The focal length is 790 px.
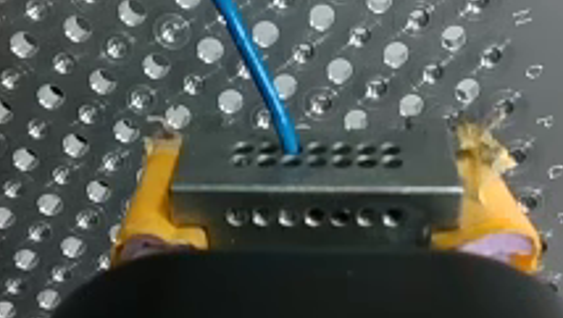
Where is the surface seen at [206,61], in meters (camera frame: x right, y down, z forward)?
(-0.026, -0.034, 0.271)

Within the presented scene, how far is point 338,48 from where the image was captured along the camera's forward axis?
26.5 centimetres

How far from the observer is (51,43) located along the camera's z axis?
0.27m

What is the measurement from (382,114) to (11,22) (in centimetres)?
13.1

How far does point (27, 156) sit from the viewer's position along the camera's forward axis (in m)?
0.29

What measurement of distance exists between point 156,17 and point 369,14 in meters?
0.07

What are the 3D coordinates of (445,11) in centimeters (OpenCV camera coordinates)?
(5.4, -4.9, 25.6)

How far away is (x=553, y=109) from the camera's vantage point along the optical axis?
0.27 meters

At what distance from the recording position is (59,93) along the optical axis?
0.922 feet

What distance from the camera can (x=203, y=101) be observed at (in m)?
0.28

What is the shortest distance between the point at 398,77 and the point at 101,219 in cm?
12.6

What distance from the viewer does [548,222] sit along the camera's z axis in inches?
11.48

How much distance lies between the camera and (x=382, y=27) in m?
0.26

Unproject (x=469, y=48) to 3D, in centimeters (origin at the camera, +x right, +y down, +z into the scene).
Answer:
(6.3, -3.7, 26.2)

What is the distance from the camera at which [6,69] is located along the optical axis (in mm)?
279
